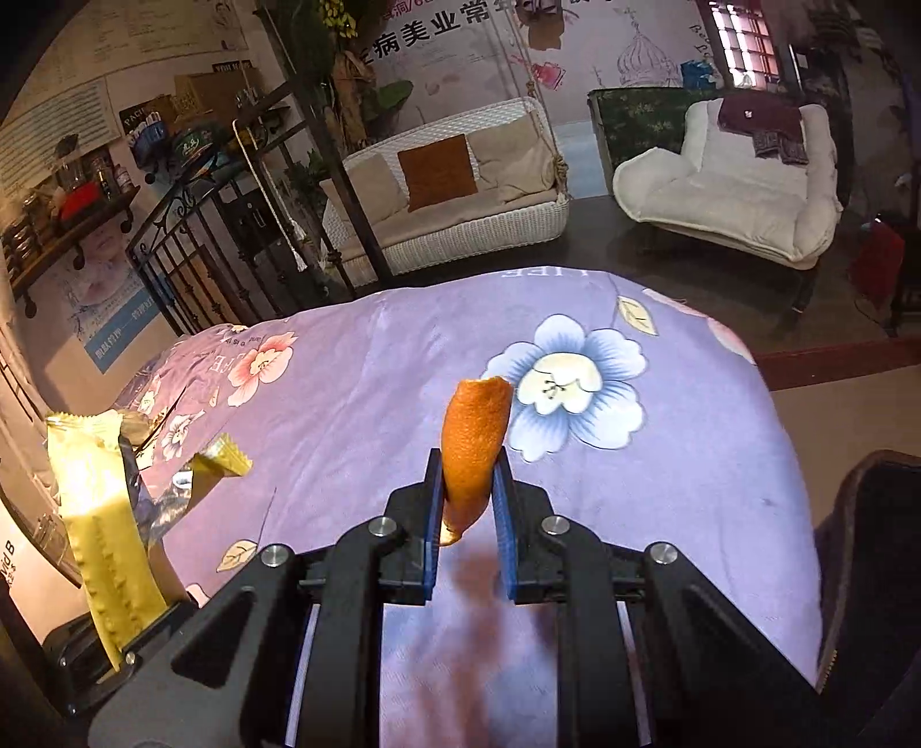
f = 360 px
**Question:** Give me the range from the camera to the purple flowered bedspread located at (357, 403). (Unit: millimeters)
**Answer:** 341mm

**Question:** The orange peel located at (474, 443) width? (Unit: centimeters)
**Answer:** 1.6cm

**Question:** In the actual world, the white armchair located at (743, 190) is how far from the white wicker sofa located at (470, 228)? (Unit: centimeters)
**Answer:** 100.5cm

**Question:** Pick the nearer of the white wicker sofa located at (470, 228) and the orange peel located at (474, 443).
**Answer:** the orange peel

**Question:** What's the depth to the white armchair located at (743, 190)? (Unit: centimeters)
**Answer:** 79.5cm

